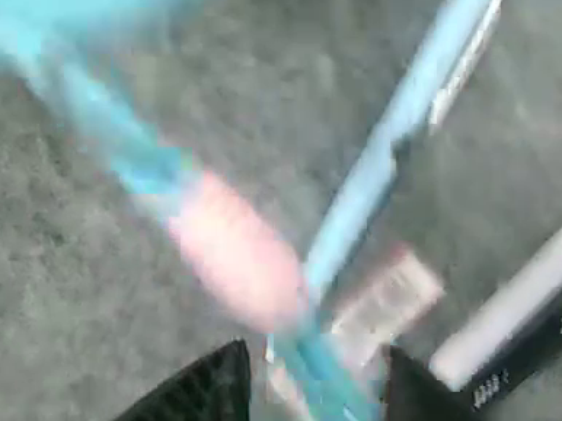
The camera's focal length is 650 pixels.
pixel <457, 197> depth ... 19.7 centimeters
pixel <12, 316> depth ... 20.2 centimeters
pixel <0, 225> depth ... 19.6 centimeters
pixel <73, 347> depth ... 20.4 centimeters
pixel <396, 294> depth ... 18.8 centimeters
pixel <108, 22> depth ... 18.6 centimeters
